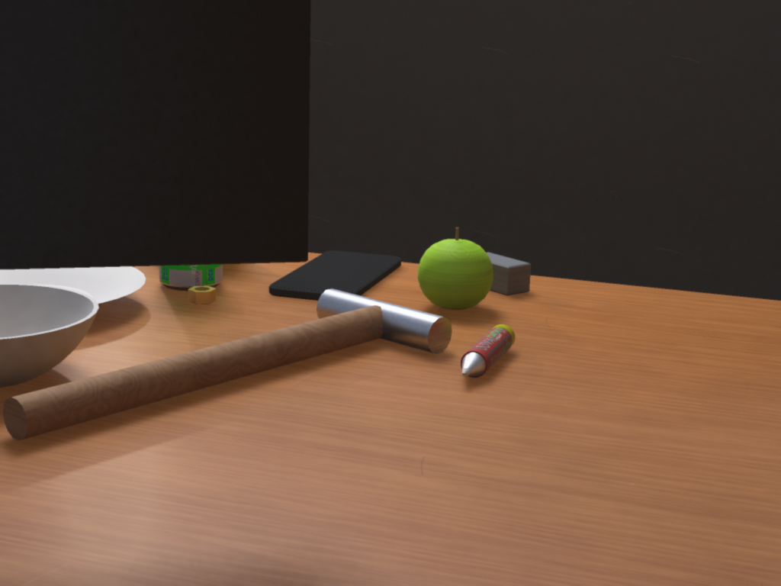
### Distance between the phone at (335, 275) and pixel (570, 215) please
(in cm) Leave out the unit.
41.6

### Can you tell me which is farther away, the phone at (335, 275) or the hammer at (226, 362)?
phone

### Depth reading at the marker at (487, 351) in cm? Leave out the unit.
85.8

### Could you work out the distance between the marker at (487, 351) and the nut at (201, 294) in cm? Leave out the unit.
27.2

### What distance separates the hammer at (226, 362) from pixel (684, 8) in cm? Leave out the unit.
74.6

